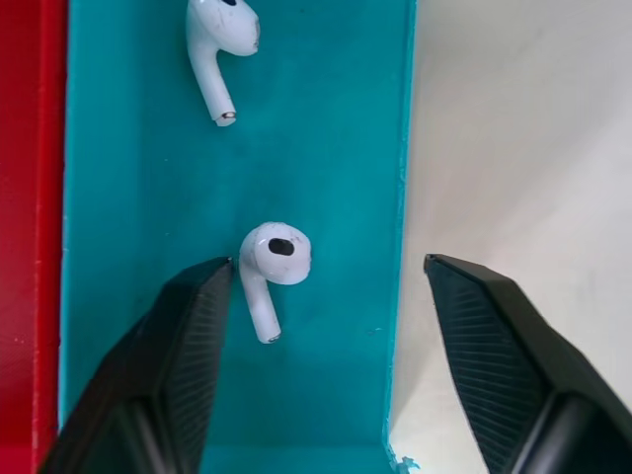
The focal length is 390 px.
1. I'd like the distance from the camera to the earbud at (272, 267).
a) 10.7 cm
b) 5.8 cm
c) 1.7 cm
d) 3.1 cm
a)
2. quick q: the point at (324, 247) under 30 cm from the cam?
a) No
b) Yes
b)
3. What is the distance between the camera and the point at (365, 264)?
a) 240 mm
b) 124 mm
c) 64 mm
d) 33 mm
b)
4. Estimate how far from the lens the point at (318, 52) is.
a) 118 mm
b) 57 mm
a)
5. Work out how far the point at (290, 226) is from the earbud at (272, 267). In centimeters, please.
1.5 cm
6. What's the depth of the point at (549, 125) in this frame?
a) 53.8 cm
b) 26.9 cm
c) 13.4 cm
c)
